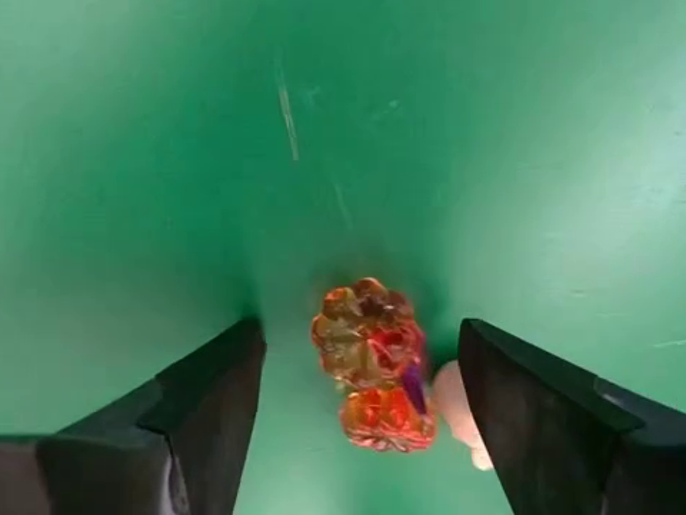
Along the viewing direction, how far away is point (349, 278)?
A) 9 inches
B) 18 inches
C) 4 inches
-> C)
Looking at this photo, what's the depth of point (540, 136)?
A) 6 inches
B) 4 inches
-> B)
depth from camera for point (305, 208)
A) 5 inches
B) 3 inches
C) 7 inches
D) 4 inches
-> D)
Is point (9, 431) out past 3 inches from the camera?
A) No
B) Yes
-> B)
